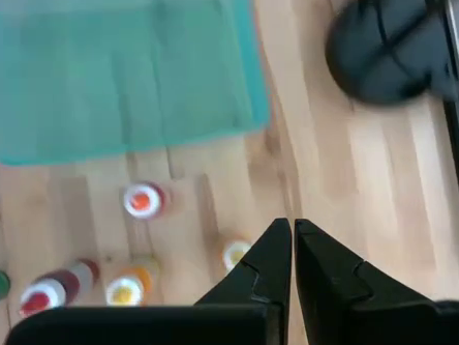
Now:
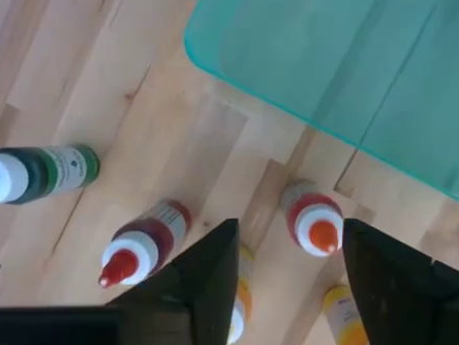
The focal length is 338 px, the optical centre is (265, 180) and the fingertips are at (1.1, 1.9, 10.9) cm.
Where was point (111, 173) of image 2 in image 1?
[18, 275]
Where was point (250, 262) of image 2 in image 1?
[158, 266]
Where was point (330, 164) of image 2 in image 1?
[157, 165]
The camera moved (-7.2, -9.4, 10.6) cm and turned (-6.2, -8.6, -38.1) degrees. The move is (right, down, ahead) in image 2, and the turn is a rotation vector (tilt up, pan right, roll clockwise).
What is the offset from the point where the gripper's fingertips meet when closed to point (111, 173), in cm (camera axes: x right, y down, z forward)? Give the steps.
Same point in image 1: (18, 275)
Lens distortion: small
With the camera's turn undone = (18, 275) rotated by (6.2, 8.6, 38.1) degrees = (92, 92)
Disparity in y = 92 - 173 = -81 px
Pixels from centre = 92 - 180 = -88 px
Depth = (focal length * move down - pixels from centre * move ahead) / disparity = (338 * (-9.4) - (-88) * 10.6) / (-81) = (-3177.2 - (-932.8)) / (-81) = -2244.4 / (-81) = 27.7 cm
Right of the camera = (x - centre x) * depth / focal length = (111 - 265) * 27.7 / 338 = -12.6 cm
Down from the camera = (y - centre y) * depth / focal length = (173 - 180) * 27.7 / 338 = -0.6 cm
Offset = (right, down, depth) - fingertips = (-12.6, -0.6, 27.7) - (1.1, 1.9, 10.9) = (-13.7, -2.5, 16.8) cm
Between the fingers? no
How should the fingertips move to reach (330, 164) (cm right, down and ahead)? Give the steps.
Same point in image 1: (157, 165)
Lens distortion: small
With the camera's turn undone = (157, 165) rotated by (6.2, 8.6, 38.1) degrees = (249, 85)
Disparity in x = 249 - 330 = -81 px
Pixels from centre = 249 - 265 = -16 px
Depth = (focal length * move right - pixels from centre * move ahead) / disparity = (338 * (-7.2) - (-16) * 10.6) / (-81) = (-2433.6 - (-169.6)) / (-81) = -2264 / (-81) = 28.0 cm
Right of the camera = (x - centre x) * depth / focal length = (330 - 265) * 28.0 / 338 = 5.4 cm
Down from the camera = (y - centre y) * depth / focal length = (164 - 180) * 28.0 / 338 = -1.3 cm
Offset = (right, down, depth) - fingertips = (5.4, -1.3, 28.0) - (1.1, 1.9, 10.9) = (4.3, -3.2, 17.1) cm
Between the fingers? no
